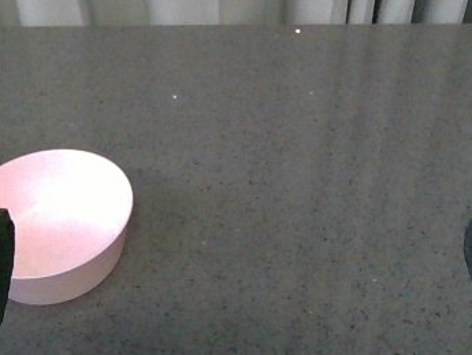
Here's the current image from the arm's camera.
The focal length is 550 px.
**I'd like the distance from the camera to the bowl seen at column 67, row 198. Use cm. Round it.**
Depth: 43 cm.

**Does reaching the bowl mean moving the hand left or right?**
It's left for the bowl.

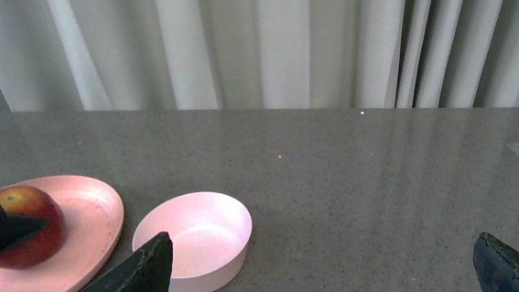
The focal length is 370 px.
**I'd like the distance from the camera to the apple. Use cm. Round it.**
Depth: 38 cm.

**Does reaching the apple mean moving the hand left or right?**
It's left for the apple.

